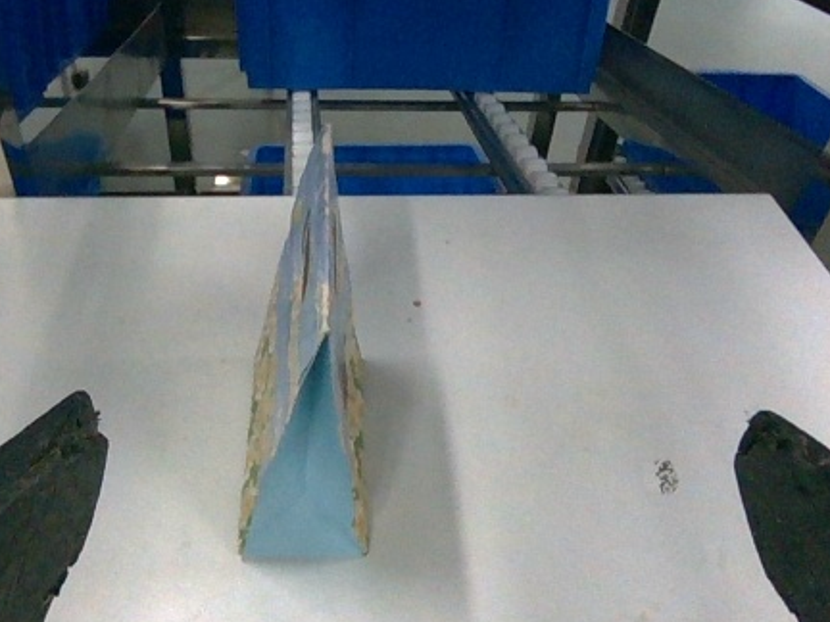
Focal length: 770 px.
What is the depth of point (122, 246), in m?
0.498
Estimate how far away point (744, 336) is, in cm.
45.6
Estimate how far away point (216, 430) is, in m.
0.389
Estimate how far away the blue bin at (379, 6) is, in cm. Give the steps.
Actual size ≈ 43.5 cm
Endpoints: (236, 4), (607, 10)
Size in the image = sqrt((607 - 236)^2 + (10 - 4)^2) = 371 px
Distance = focal length * actual size / size in the image = 770 * 43.5 / 371 = 90.3 cm
